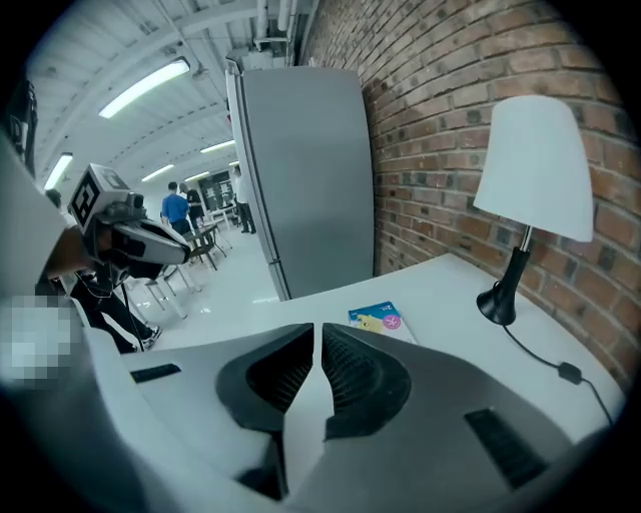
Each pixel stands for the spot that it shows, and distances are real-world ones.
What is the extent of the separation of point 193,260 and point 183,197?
1.297 meters

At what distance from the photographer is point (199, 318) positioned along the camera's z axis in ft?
4.084

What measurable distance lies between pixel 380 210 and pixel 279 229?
523mm

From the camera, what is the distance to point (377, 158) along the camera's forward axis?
0.649m

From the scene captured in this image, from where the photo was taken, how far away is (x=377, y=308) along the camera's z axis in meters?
0.256

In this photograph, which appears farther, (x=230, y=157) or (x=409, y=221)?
(x=230, y=157)

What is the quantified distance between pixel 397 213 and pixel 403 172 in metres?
0.184

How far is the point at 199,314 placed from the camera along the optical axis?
130.0 centimetres

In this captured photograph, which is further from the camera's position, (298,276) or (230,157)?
(230,157)

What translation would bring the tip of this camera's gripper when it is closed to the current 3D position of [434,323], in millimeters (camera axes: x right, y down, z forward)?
(224, 84, 111)

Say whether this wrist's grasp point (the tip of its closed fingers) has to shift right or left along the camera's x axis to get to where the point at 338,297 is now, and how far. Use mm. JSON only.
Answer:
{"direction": "right", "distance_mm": 56}

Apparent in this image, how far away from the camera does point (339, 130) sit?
0.520 metres

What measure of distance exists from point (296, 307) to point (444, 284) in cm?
35.5

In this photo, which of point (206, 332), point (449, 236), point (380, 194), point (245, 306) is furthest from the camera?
point (245, 306)

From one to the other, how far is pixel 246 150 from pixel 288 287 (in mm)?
631

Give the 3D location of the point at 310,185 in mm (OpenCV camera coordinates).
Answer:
(-21, -256, 583)

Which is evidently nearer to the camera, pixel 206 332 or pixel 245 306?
pixel 206 332

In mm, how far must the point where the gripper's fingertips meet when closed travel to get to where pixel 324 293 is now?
250

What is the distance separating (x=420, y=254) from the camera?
543mm

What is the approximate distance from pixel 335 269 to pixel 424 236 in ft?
1.433

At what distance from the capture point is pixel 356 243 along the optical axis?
2.425ft

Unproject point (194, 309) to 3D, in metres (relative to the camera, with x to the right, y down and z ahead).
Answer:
(-1.385, 0.689, 1.374)

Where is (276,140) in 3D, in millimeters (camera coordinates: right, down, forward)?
(-148, -408, 487)

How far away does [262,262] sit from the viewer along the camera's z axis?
7.238 feet

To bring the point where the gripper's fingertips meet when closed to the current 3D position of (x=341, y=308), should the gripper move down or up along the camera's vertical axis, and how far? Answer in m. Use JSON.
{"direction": "down", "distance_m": 0.071}

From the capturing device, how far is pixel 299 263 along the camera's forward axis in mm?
703

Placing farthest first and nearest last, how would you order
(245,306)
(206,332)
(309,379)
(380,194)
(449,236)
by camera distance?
1. (245,306)
2. (206,332)
3. (380,194)
4. (449,236)
5. (309,379)
